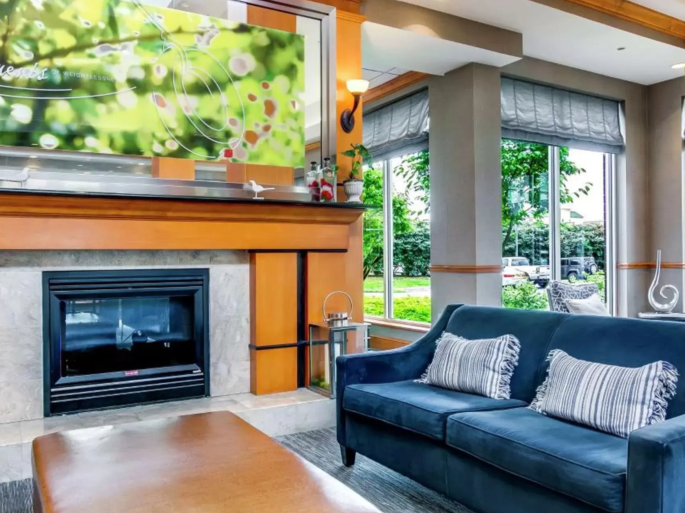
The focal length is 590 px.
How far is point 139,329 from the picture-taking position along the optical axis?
3.56 meters

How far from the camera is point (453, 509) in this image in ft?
8.27

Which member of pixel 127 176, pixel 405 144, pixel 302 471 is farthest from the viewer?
pixel 405 144

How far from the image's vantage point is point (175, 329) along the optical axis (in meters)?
3.67

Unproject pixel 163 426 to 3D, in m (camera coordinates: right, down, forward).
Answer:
(-0.71, 0.67, 2.26)

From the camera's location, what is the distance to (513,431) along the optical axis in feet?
7.04

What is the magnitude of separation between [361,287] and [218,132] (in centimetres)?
148

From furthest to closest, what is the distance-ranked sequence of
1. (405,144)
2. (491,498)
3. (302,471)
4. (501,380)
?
(405,144), (501,380), (491,498), (302,471)

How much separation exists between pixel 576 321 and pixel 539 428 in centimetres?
73

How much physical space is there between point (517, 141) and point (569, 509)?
4.71 m

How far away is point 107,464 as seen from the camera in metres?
1.80

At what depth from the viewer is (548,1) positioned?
184 inches

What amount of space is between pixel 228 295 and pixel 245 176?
0.77 meters

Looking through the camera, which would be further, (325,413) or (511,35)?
(511,35)

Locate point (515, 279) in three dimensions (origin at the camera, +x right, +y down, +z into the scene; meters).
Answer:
(1.80, 0.25, 6.23)

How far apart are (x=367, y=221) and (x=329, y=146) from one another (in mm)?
3204

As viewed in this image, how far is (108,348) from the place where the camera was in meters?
3.46

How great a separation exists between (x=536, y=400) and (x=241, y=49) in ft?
9.00

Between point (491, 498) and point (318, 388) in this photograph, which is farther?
point (318, 388)

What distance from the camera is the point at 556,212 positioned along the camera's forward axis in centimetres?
646

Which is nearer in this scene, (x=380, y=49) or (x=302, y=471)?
(x=302, y=471)

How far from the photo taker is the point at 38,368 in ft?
10.4

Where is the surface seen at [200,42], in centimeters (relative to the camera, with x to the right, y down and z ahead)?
(-88, -131, 365)
